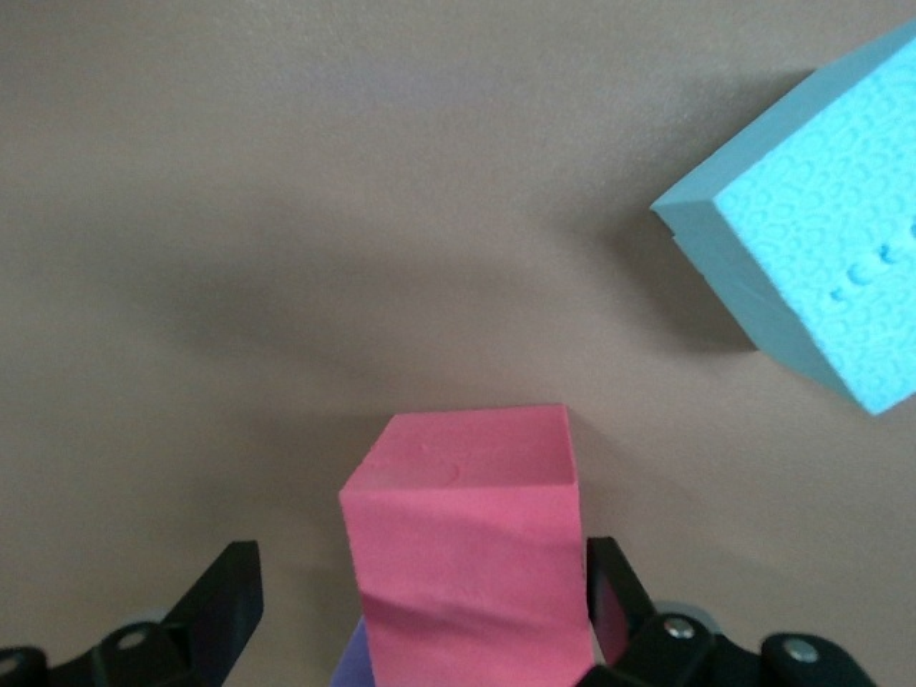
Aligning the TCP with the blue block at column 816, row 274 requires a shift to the right.
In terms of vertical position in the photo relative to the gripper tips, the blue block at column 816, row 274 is further up.
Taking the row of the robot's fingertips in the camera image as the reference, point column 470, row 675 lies below it.
